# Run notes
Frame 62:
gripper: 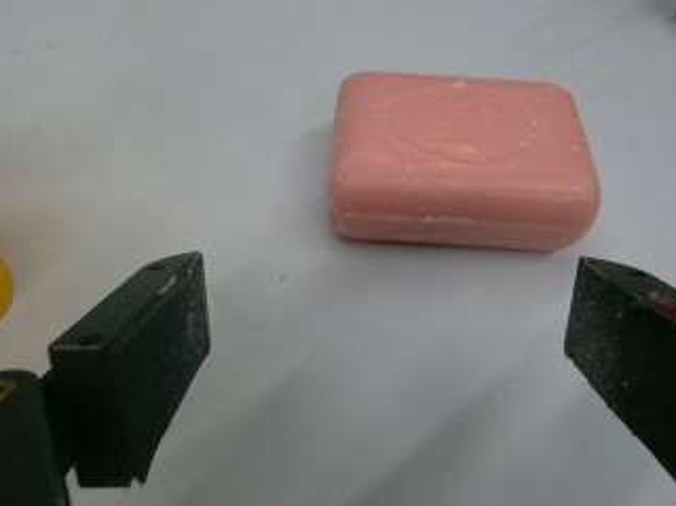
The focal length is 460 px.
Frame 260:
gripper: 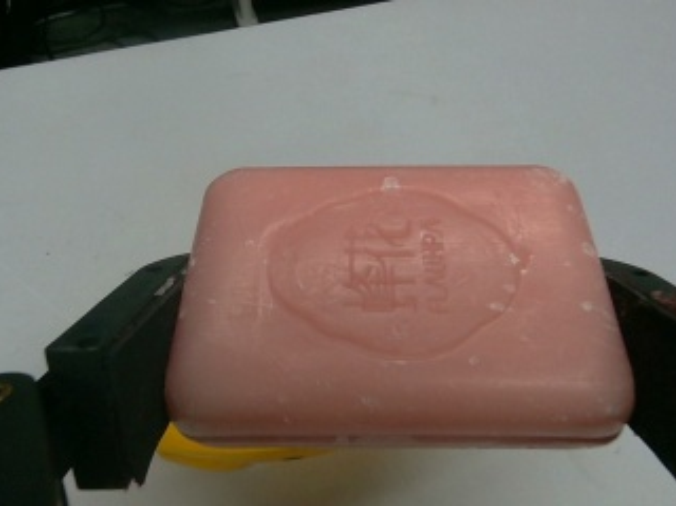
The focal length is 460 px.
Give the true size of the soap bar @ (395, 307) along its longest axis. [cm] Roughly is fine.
7 cm
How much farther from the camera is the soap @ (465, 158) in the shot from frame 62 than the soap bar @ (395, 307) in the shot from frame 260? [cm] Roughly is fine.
5 cm
